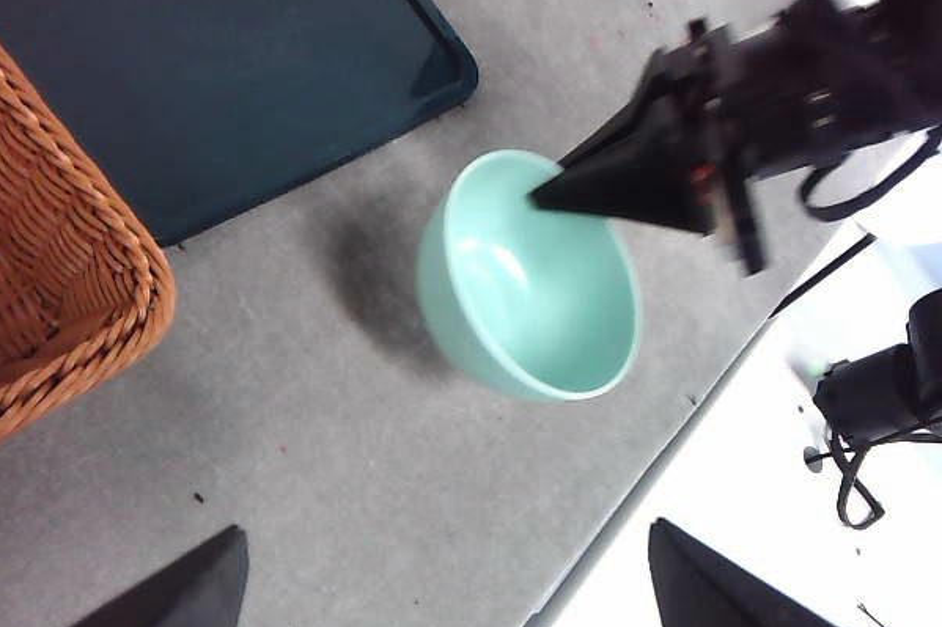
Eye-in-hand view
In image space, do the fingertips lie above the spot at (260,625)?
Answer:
Yes.
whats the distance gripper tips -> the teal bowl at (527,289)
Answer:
That's about 28.7 centimetres.
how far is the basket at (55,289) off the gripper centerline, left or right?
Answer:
Just about 16.4 centimetres left.
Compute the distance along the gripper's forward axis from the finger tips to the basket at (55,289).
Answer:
I'd say 18.4 centimetres.
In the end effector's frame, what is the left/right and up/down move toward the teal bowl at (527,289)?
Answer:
The gripper should go 4.2 centimetres right and 2.6 centimetres down.
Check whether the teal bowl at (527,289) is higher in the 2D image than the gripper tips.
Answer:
Yes.
